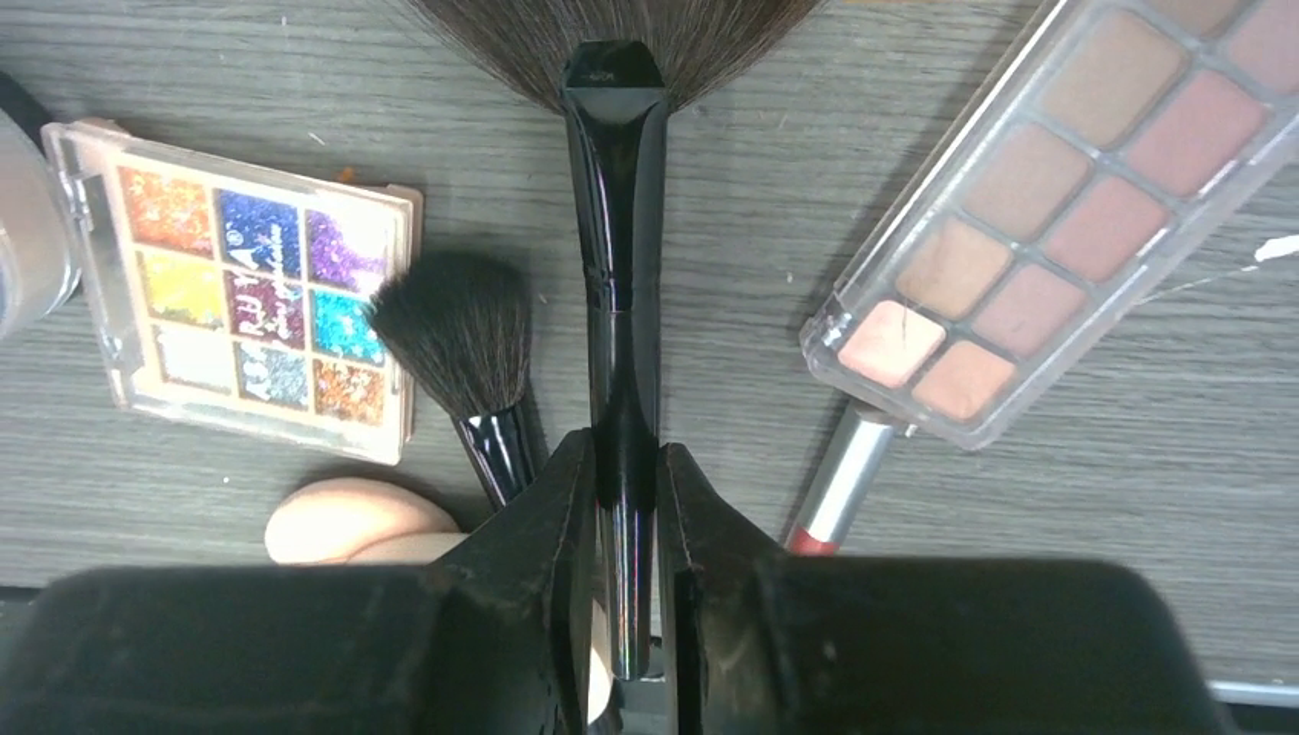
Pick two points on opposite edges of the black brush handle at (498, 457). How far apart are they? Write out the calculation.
Physical size ~ 1.5 cm
Endpoints: (474, 466), (531, 447)
Apparent size = sqrt((531 - 474)**2 + (466 - 447)**2) = 60 px
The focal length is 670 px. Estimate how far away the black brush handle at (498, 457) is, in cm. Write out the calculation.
Depth = focal length * physical size / apparent size = 670 * 1.5 / 60 = 16.8 cm
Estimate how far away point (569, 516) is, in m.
0.096
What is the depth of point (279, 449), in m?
0.185
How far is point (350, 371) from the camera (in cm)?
16.0
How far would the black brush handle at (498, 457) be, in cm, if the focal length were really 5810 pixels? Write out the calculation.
Depth = focal length * physical size / apparent size = 5810 * 1.5 / 60 = 145.2 cm
